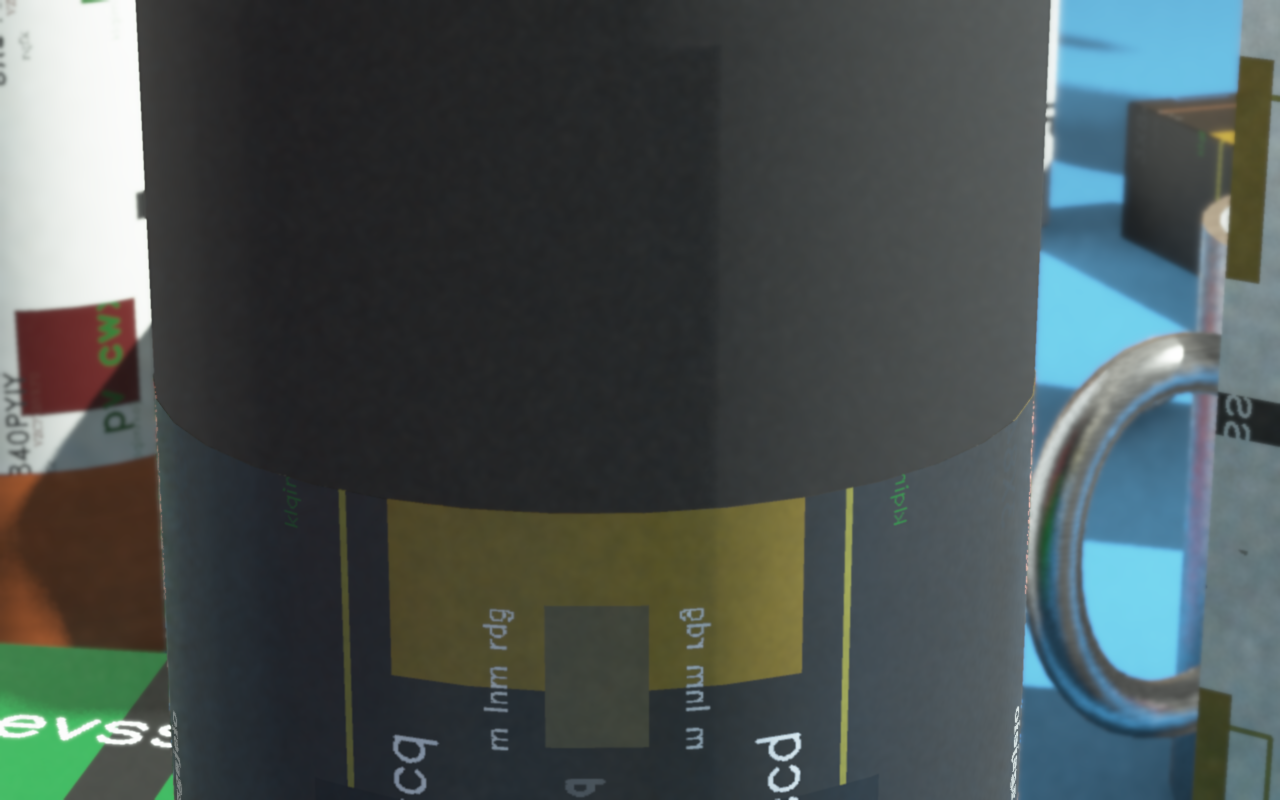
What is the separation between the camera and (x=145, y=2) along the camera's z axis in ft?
0.804

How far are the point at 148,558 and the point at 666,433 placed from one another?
36.6 cm

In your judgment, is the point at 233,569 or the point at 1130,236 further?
the point at 1130,236

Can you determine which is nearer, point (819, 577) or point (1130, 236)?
point (819, 577)

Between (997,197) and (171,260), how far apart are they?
0.216 ft

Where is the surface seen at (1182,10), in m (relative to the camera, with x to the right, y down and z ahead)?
(0.209, -0.150, 1.193)

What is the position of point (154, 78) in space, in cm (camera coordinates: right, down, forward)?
(-3.8, -2.5, 24.5)

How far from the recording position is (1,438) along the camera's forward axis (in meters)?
0.566

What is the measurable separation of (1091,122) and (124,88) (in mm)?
519

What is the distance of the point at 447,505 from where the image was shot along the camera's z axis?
234 mm

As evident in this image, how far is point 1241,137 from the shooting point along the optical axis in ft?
1.352

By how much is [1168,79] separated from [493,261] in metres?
0.876

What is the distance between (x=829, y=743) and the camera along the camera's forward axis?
0.244 m

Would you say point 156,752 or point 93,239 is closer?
point 156,752

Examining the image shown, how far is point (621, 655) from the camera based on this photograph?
0.236 m

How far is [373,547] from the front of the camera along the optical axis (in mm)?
237

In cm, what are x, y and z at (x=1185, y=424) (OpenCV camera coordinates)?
(12.7, 0.6, 72.0)

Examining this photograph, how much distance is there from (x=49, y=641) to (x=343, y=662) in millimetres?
349

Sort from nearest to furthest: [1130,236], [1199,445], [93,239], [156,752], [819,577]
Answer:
[819,577]
[156,752]
[1199,445]
[93,239]
[1130,236]

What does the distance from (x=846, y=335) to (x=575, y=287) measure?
2.2 centimetres

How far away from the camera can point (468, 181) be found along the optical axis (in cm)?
22.5

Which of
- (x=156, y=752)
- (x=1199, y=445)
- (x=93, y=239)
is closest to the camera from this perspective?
(x=156, y=752)

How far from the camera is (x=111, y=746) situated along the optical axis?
1.321ft
